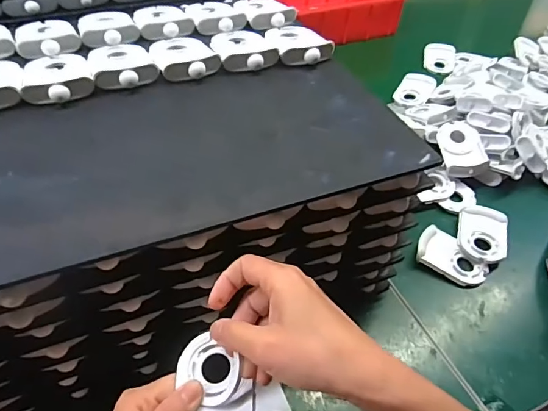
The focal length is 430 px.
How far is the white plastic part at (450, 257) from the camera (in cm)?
52.1
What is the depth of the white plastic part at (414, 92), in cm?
77.1
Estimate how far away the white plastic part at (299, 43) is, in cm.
46.9
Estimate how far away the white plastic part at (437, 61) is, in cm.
86.9
